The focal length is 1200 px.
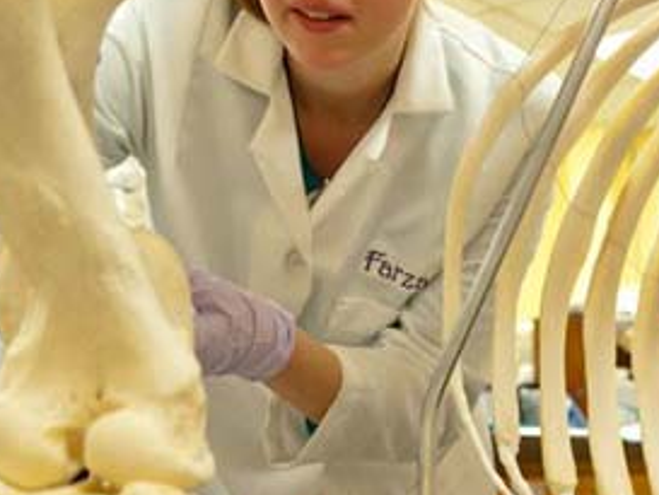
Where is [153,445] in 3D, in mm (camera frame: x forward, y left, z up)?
(393, 54, -62)

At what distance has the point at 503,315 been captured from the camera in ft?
3.11

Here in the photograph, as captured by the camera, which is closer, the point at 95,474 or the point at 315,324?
the point at 95,474

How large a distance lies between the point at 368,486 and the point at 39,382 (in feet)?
2.65

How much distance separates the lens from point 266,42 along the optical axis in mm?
1111

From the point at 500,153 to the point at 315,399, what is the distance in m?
0.27

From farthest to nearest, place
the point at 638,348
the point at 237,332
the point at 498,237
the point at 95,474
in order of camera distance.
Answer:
the point at 638,348
the point at 237,332
the point at 498,237
the point at 95,474

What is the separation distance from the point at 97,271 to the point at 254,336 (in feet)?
1.57

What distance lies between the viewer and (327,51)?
101 cm

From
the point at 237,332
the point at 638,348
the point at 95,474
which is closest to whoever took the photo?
the point at 95,474

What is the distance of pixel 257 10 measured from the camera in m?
1.13

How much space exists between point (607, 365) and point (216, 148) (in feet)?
1.35

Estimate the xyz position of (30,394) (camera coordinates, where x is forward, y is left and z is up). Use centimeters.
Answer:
(41, 10, -5)

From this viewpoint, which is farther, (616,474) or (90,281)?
(616,474)

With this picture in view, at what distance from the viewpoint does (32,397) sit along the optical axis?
0.41m

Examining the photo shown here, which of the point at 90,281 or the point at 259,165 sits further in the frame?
the point at 259,165

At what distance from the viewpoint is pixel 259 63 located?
43.6 inches

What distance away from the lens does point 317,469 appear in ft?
3.76

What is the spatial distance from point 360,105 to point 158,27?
203mm

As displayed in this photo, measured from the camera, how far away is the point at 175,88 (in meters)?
1.12

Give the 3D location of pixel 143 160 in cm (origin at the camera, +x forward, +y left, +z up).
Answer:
(114, 17, 8)

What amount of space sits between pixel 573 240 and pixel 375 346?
0.25 m

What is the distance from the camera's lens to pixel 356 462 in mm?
1200
